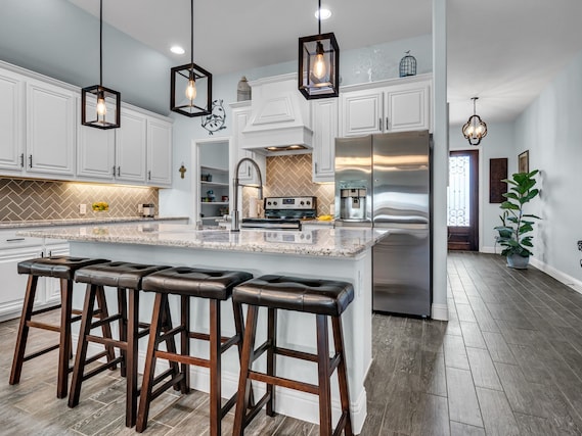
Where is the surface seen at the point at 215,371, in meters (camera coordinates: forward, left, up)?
(1.53, 0.35, -0.70)

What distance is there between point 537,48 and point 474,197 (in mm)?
4069

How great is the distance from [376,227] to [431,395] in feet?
5.95

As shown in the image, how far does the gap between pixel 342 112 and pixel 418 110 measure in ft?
2.93

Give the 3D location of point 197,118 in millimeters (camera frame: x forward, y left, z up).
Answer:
(5376, 1493, 1594)

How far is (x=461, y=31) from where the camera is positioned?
12.9 ft

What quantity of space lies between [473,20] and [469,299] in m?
3.18

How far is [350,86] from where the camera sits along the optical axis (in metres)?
3.96

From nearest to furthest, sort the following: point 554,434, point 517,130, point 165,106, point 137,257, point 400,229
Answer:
point 554,434 < point 137,257 < point 400,229 < point 165,106 < point 517,130

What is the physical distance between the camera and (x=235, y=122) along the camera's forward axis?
4.81 meters

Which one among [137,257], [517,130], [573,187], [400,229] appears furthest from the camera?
[517,130]

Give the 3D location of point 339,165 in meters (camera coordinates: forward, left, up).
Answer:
(3.67, -0.53, 0.58)

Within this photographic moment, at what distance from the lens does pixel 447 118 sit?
3449 millimetres

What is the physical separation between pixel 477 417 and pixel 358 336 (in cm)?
76

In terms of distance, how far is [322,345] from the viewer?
4.46 ft

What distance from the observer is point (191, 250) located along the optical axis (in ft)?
6.73

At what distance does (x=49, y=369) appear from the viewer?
2.25 metres

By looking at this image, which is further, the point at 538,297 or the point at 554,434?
the point at 538,297

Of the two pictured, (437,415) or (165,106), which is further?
(165,106)

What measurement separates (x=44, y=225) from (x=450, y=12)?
15.8 ft

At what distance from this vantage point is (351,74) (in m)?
4.47

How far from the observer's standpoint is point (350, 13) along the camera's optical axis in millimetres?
3751
